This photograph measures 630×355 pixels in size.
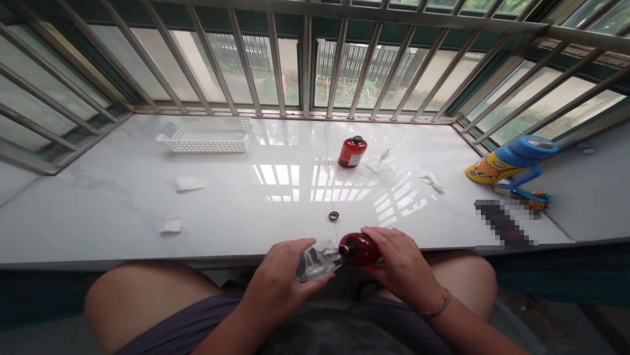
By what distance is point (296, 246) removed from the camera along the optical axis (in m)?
0.305

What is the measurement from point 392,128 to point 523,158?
458 mm

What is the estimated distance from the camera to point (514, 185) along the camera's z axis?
0.522m

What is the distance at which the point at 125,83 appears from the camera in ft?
2.282

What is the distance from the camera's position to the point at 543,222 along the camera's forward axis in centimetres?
52.7

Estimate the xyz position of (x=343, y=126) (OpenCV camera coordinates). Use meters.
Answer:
(0.125, -0.296, 0.783)

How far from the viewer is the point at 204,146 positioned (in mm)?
597

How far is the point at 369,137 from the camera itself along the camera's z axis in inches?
32.88

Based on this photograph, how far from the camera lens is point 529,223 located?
0.536 m

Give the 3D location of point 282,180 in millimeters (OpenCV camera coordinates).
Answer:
(-245, 32, 1400)

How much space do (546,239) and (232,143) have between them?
3.353 ft

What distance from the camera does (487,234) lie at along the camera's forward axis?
0.525 m

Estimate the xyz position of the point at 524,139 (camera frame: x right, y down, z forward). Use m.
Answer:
(0.557, -0.135, 0.456)

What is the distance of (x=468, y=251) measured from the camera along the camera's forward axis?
1.702 ft
